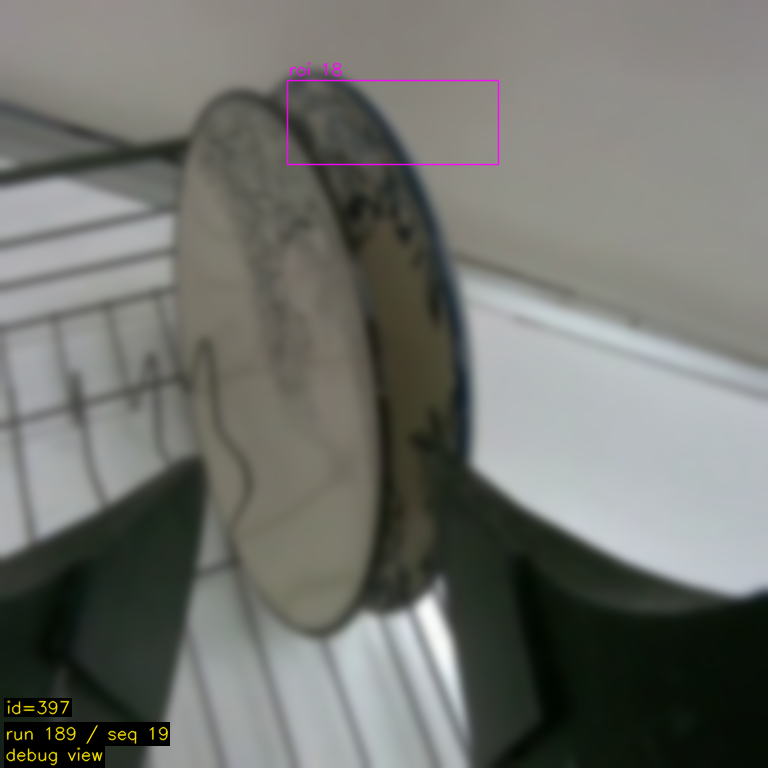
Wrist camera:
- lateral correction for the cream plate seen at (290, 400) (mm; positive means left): +14
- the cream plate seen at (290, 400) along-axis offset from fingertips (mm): 76
